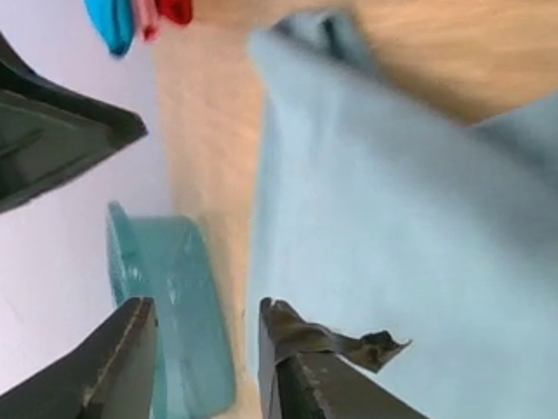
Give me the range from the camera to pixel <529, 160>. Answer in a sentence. The camera is separated from pixel <529, 160> by 0.178 m.
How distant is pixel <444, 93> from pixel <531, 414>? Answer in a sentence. A straight line from pixel <531, 414> to pixel <444, 93> would be 0.101 m long.
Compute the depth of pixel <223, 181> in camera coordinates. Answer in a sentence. Pixel <223, 181> is at a depth of 0.539 m.
